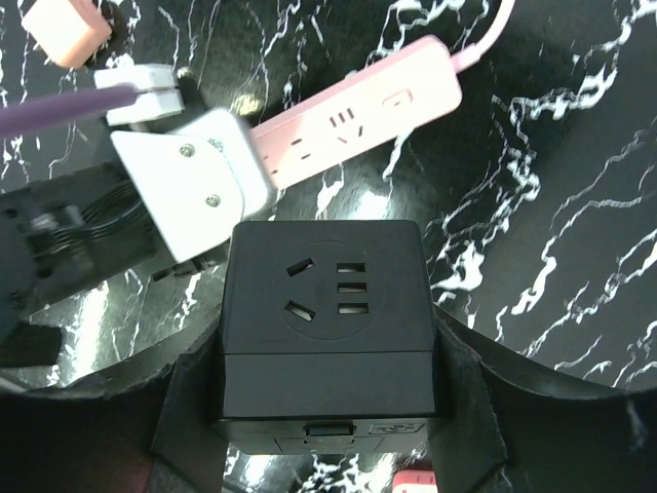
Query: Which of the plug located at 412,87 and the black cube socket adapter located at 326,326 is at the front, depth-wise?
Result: The black cube socket adapter
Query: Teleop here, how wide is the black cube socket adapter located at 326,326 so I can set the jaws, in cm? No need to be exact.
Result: 6 cm
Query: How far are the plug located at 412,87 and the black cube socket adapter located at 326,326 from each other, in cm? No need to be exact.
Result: 20 cm
